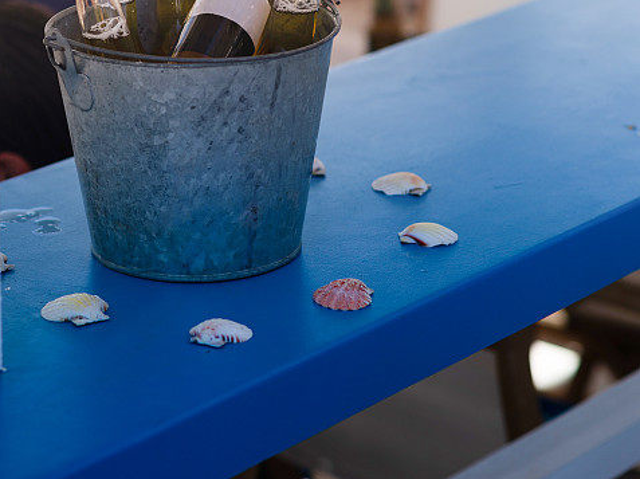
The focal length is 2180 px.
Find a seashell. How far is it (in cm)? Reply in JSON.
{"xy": [75, 309], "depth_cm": 173.6}
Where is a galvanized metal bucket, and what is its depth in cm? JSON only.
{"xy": [192, 150], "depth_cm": 172.9}
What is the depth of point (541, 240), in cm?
185.1
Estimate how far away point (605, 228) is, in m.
1.908
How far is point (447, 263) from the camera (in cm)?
181.8
